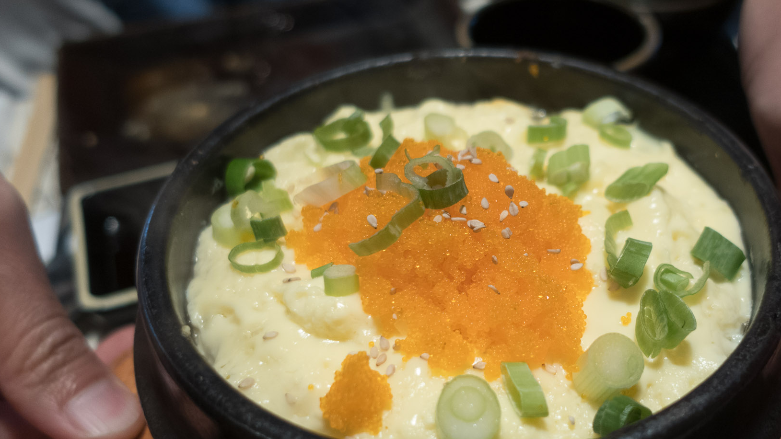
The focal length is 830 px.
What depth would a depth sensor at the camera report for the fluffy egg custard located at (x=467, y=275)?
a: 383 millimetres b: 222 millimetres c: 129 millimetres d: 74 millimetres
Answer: b
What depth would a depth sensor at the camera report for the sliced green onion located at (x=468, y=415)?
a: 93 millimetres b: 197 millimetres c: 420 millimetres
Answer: b
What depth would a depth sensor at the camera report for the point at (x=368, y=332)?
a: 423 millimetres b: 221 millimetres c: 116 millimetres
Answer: b
